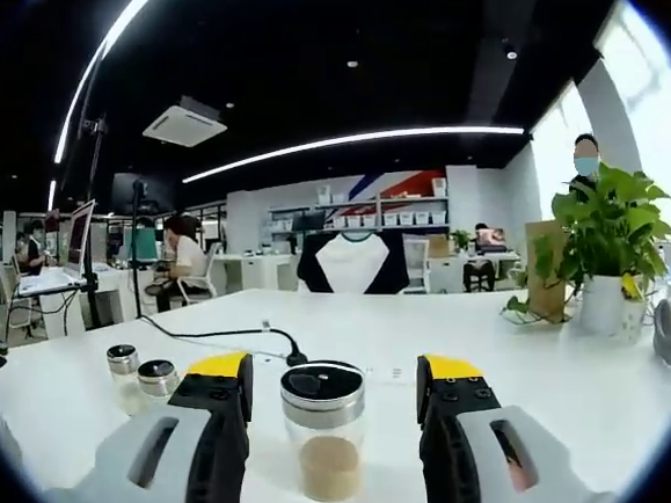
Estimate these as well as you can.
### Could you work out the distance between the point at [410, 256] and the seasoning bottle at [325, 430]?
~234.5 centimeters

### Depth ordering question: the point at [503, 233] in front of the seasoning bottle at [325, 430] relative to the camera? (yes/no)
No

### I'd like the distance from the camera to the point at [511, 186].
~362.8 centimeters

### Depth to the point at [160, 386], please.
~15.9 centimeters

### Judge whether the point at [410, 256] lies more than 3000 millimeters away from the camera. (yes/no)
No

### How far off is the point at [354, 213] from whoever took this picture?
~498.5 centimeters

